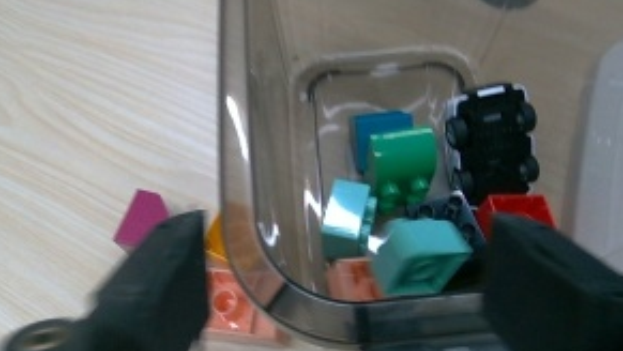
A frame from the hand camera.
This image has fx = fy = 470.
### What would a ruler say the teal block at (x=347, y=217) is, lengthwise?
3.9 cm.

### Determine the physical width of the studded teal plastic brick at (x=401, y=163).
3.3 cm.

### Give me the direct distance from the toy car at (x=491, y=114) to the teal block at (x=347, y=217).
9.0 cm.

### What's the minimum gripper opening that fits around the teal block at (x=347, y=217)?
2.5 cm.

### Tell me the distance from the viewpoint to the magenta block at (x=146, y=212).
24.5 cm.

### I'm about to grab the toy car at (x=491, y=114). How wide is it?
4.4 cm.

